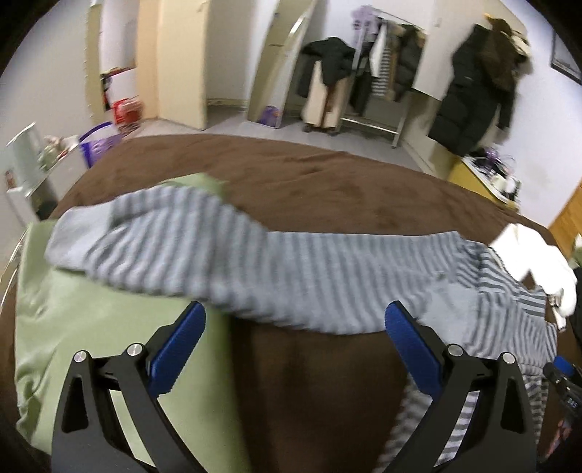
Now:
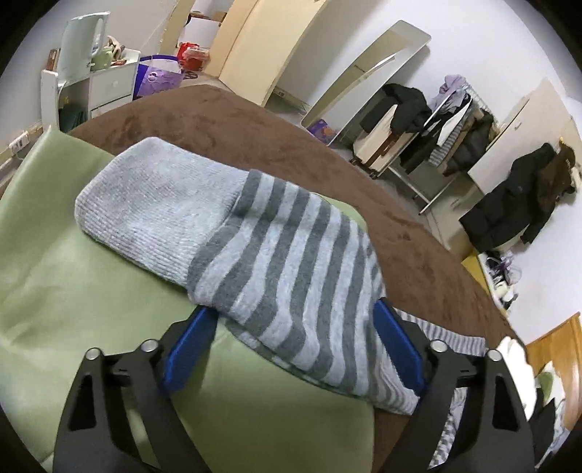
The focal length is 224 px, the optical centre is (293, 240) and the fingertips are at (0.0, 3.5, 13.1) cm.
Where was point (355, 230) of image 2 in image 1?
[183, 191]
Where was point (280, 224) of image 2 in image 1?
[138, 216]
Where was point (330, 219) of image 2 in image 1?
[161, 196]
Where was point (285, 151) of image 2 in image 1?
[181, 159]
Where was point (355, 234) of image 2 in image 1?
[181, 194]
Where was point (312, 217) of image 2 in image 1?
[151, 201]
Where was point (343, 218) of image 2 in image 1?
[171, 190]
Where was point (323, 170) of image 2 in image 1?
[218, 156]
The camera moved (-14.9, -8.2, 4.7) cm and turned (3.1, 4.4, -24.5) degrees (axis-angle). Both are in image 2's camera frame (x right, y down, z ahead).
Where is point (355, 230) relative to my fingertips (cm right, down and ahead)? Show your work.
Same point in image 1: (183, 191)
Lens distortion: too large to triangulate
Estimated depth ~ 16.2 cm
Right of the camera = (x - centre x) * depth / focal length = (355 - 293) * 16.2 / 224 = 4.5 cm
Down from the camera = (y - centre y) * depth / focal length = (230 - 240) * 16.2 / 224 = -0.7 cm
From the fingertips = (right, down, depth) - fingertips = (4.5, -0.7, 16.2) - (0.0, 3.5, 13.1) = (4.5, -4.2, 3.1) cm
Between the fingers? no
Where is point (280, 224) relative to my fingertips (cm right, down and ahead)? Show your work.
Same point in image 1: (138, 216)
Lens distortion: too large to triangulate
Estimated depth ~ 14.1 cm
Right of the camera = (x - centre x) * depth / focal length = (280 - 293) * 14.1 / 224 = -0.8 cm
Down from the camera = (y - centre y) * depth / focal length = (224 - 240) * 14.1 / 224 = -1.0 cm
From the fingertips = (right, down, depth) - fingertips = (-0.8, -1.0, 14.1) - (0.0, 3.5, 13.1) = (-0.8, -4.5, 1.0) cm
Between the fingers? no
